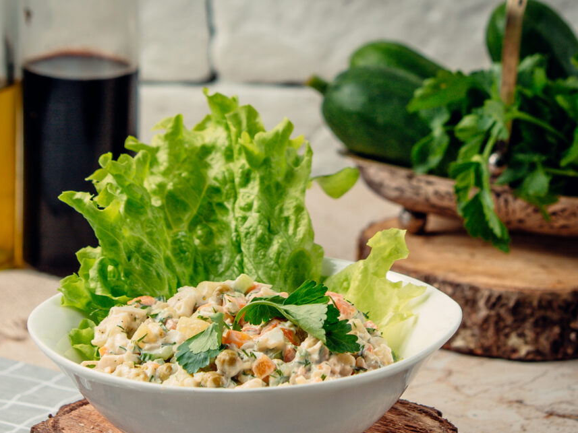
- How long is the bowl rim at (248, 391), in inches?
- 6.6 inches.
- The white ceramic bowl at (249, 410) vs the green lettuce leaf at (197, 210), which is nearer the lens?
- The white ceramic bowl.
